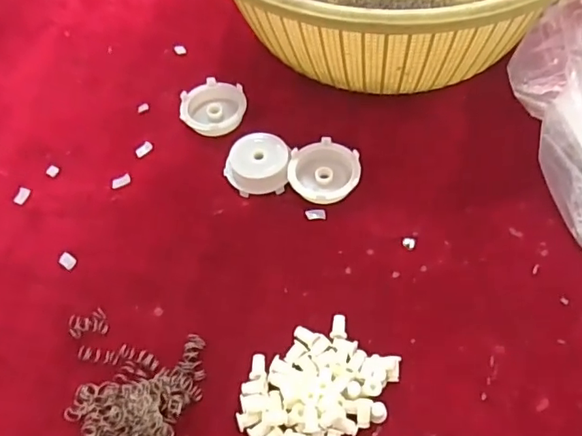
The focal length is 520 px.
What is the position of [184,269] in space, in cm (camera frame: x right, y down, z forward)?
(-8.1, 3.9, 40.4)

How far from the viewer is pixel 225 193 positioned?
0.44 metres

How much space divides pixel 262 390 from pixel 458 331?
0.14m

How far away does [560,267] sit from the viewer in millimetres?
371

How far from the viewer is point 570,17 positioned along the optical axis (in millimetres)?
391

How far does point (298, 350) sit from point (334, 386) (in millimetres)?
36

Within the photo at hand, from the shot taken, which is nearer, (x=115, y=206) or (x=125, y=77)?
(x=115, y=206)

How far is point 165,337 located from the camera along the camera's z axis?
369mm

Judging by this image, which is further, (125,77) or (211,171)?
(125,77)

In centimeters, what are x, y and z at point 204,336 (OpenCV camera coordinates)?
(-6.0, 8.3, 36.7)

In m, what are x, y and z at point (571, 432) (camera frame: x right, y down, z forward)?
(0.174, 0.133, 0.312)

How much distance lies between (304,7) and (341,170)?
0.427 feet

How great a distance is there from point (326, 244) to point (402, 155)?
10.6 centimetres

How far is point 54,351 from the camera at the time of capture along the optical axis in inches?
14.59

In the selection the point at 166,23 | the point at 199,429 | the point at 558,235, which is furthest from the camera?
the point at 166,23

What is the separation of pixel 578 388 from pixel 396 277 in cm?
13.9

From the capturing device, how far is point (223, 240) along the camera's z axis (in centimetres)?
41.7

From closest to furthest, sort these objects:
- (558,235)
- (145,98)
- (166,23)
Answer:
(558,235), (145,98), (166,23)

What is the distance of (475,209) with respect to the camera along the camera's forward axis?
40.8 centimetres

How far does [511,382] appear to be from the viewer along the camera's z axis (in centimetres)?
33.3

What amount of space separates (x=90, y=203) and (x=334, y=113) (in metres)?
0.22

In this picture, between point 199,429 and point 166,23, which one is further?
point 166,23

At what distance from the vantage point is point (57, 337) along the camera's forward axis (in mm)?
375
